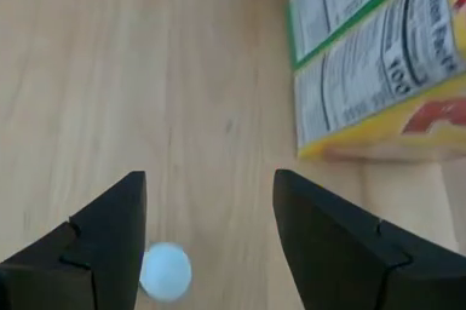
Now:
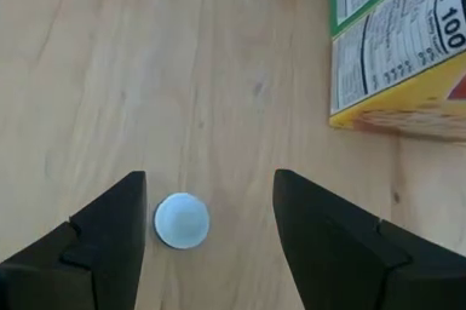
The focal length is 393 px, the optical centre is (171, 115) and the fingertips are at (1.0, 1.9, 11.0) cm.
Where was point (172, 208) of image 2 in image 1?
[155, 261]
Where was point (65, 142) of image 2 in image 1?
[43, 197]
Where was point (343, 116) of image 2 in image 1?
[309, 150]
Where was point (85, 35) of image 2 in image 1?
[55, 88]
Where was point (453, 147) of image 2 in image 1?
[412, 168]
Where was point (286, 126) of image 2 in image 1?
[257, 162]
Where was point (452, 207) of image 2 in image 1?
[417, 223]
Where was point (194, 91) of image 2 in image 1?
[167, 135]
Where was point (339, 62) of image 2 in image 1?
[302, 98]
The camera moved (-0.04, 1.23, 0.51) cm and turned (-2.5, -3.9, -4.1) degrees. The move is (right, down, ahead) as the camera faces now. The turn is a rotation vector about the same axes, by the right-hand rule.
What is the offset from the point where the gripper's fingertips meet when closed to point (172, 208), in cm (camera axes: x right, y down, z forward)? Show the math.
In image 1: (155, 261)
Lens distortion: small
Corrected for the turn = (155, 261) rotated by (2.5, 3.9, 4.1) degrees = (172, 241)
Parallax in y = 241 - 208 = 33 px
Pixels from centre = 241 - 115 = 126 px
Depth = (focal length · move down - pixels from centre · move ahead) / parallax = (393 · 1.23 - 126 · 0.51) / 33 = (483.39 - 64.26) / 33 = 419.13 / 33 = 12.7 cm
Right of the camera = (x - centre x) · depth / focal length = (172 - 171) · 12.7 / 393 = 0.0 cm
Down from the camera = (y - centre y) · depth / focal length = (208 - 115) · 12.7 / 393 = 3.0 cm
Offset = (right, down, depth) - fingertips = (0.0, 3.0, 12.7) - (1.0, 1.9, 11.0) = (-1.0, 1.1, 1.7) cm
Between the fingers? maybe
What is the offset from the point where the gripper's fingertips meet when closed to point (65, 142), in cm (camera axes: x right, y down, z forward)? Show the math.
In image 1: (43, 197)
Lens distortion: small
Corrected for the turn = (43, 197) rotated by (2.5, 3.9, 4.1) degrees = (68, 170)
Parallax in y = 170 - 142 = 28 px
Pixels from centre = 170 - 115 = 55 px
Depth = (focal length · move down - pixels from centre · move ahead) / parallax = (393 · 1.23 - 55 · 0.51) / 28 = (483.39 - 28.05) / 28 = 455.34 / 28 = 16.3 cm
Right of the camera = (x - centre x) · depth / focal length = (65 - 171) · 16.3 / 393 = -4.4 cm
Down from the camera = (y - centre y) · depth / focal length = (142 - 115) · 16.3 / 393 = 1.1 cm
Offset = (right, down, depth) - fingertips = (-4.4, 1.1, 16.3) - (1.0, 1.9, 11.0) = (-5.4, -0.8, 5.3) cm
Between the fingers? no
